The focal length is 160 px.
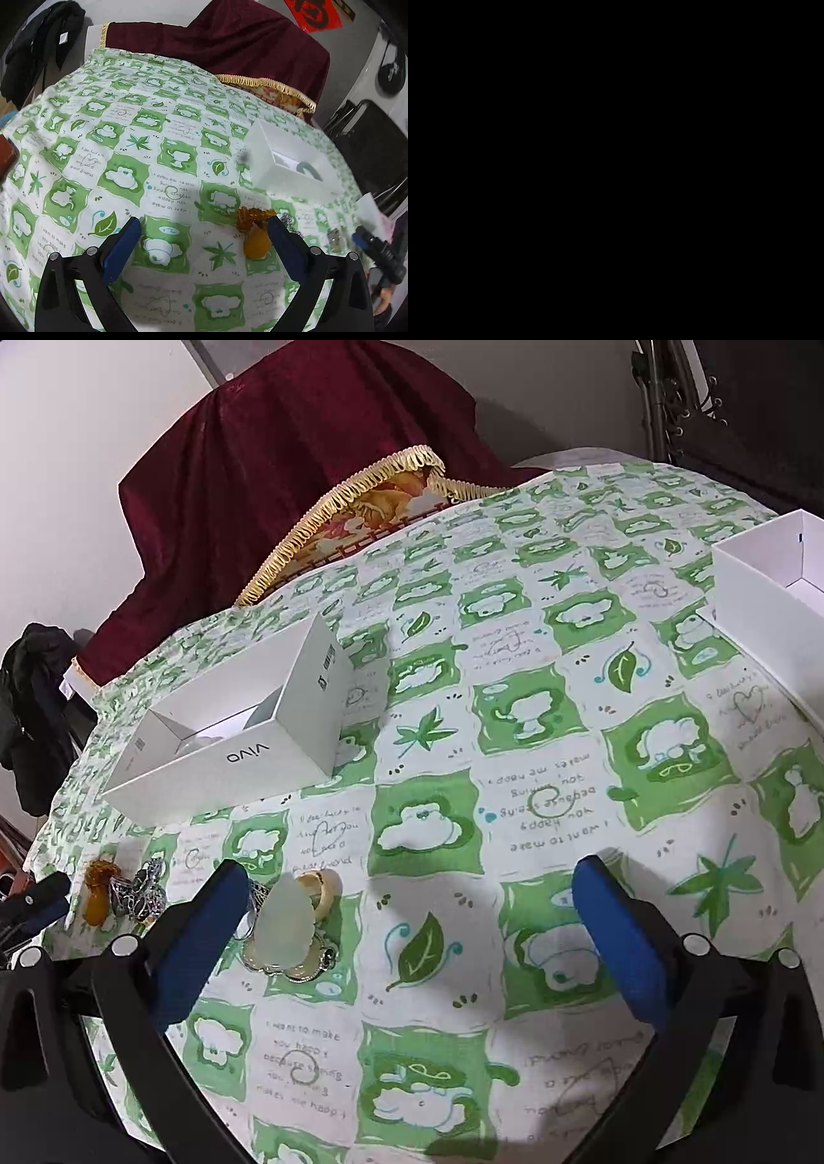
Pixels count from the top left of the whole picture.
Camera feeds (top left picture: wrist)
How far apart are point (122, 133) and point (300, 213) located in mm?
254

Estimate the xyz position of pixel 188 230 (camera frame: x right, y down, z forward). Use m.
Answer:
(-0.013, 0.047, 0.124)

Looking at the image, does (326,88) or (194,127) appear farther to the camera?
(326,88)

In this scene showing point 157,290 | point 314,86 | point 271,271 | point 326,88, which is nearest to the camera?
point 157,290

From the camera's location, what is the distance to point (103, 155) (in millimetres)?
135

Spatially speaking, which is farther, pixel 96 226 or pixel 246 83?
pixel 246 83

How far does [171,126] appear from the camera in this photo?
0.196 metres

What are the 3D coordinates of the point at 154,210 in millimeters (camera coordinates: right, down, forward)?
(-42, 30, 123)

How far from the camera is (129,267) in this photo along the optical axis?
8.8 cm

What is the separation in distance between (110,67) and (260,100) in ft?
1.400

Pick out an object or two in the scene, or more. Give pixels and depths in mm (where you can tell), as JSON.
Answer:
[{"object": "yellow pendant", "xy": [254, 230], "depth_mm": 130}, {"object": "green bangle", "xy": [311, 169]}, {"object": "silver chain", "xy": [289, 222]}, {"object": "green-and-white tablecloth", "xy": [127, 153], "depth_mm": 147}, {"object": "black chair", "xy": [370, 143]}, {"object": "dark red cloth", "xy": [229, 38]}]

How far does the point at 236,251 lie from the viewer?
126 millimetres

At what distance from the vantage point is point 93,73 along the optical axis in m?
0.241

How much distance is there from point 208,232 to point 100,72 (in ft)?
1.294

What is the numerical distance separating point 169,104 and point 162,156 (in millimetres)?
117

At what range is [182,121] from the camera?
0.691 ft

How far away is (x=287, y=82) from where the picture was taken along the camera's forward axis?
377mm

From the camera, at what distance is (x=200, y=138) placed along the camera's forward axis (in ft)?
0.660
